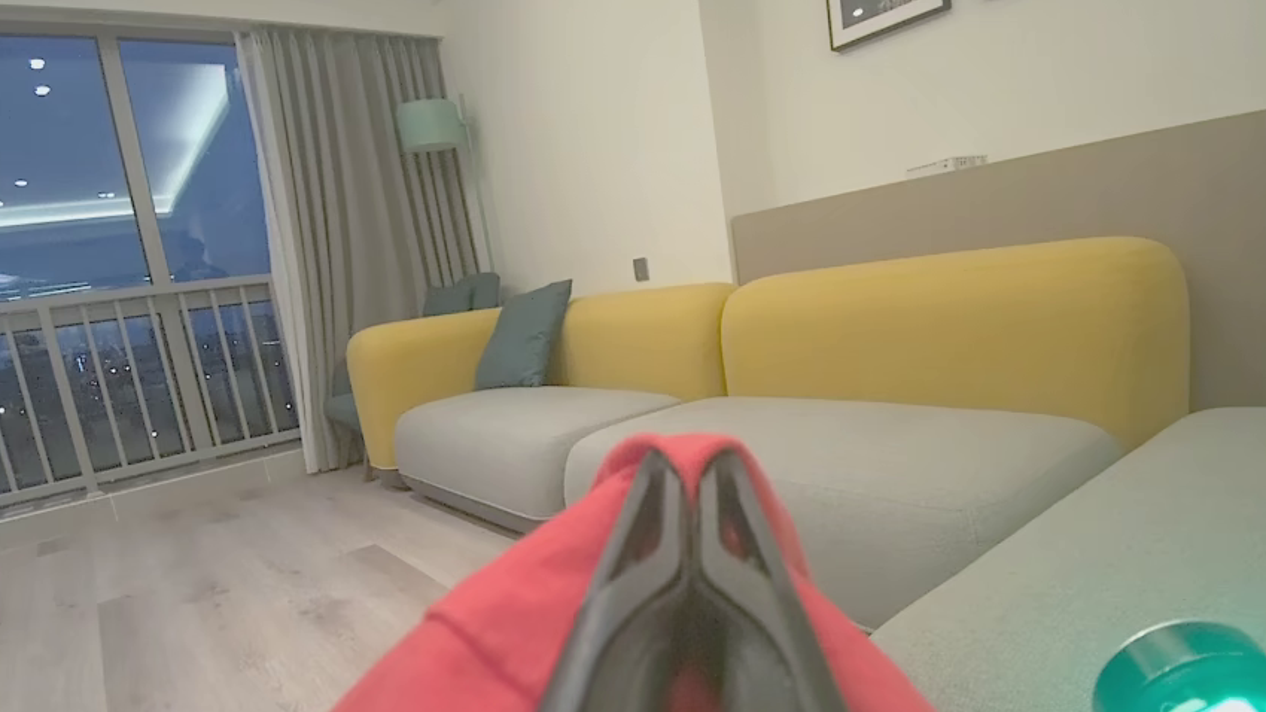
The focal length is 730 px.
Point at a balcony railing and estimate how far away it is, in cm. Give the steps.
Position in the image: (64, 392)
Endpoints: (52, 296), (91, 489)
Size in pixels = √((91 − 52)² + (489 − 296)²) = 197 px
Actual size ≈ 87.7 cm
Depth = focal length × actual size / size in pixels = 730 × 87.7 / 197 = 325.0 cm
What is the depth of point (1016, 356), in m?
1.54
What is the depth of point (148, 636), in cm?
185.4
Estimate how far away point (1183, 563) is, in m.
0.70
